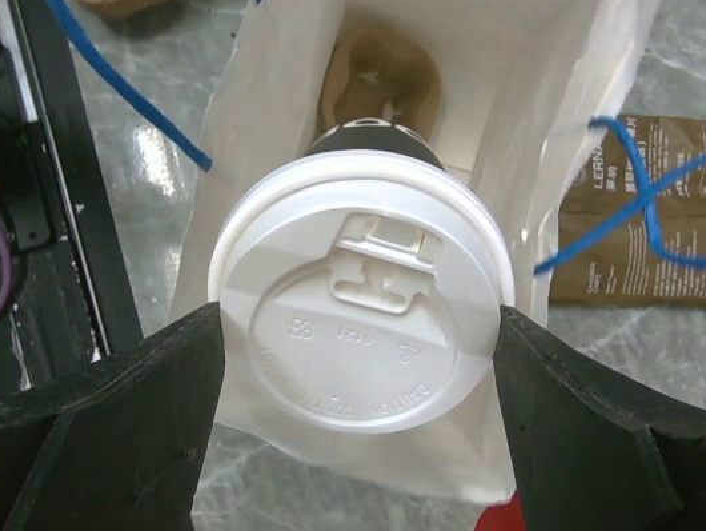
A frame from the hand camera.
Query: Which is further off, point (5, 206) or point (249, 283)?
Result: point (5, 206)
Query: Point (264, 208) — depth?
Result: 5.3 inches
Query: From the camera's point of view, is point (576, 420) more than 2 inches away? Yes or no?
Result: yes
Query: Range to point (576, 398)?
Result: 3.3 inches
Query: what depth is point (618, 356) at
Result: 19.6 inches
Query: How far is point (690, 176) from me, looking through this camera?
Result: 19.5 inches
